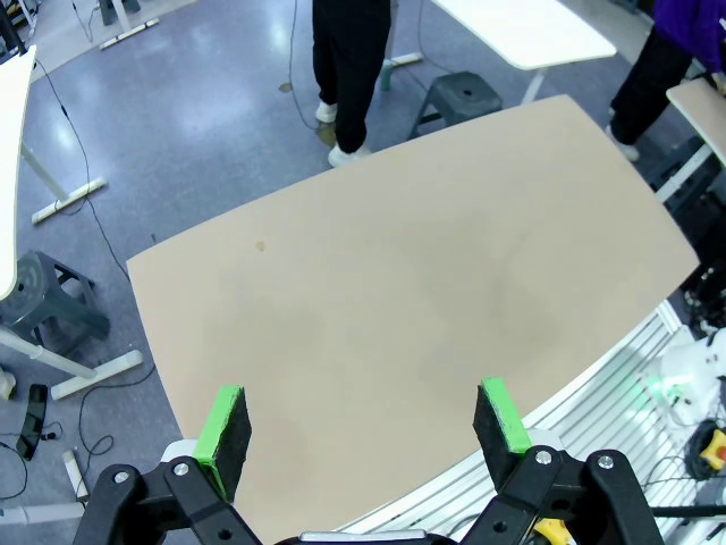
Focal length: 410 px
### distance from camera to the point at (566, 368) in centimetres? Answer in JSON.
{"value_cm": 68.4}

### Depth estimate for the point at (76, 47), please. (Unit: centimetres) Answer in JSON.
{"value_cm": 233.5}

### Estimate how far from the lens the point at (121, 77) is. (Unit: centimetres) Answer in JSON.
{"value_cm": 220.1}

